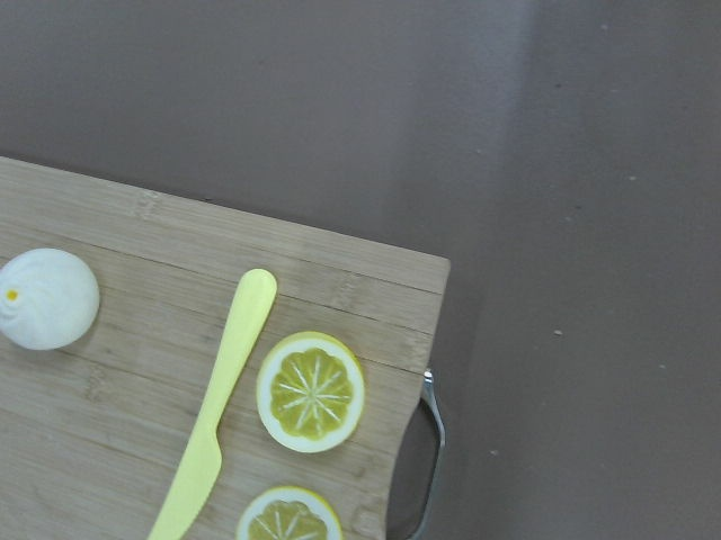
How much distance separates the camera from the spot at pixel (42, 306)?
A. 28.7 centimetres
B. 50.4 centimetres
A

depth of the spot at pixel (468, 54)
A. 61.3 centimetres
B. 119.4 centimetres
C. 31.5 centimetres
C

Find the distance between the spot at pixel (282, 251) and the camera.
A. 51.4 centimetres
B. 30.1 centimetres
B

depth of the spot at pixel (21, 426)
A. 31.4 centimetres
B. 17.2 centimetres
A

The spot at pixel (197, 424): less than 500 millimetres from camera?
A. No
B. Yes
B

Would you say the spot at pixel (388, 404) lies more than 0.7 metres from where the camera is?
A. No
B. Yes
A

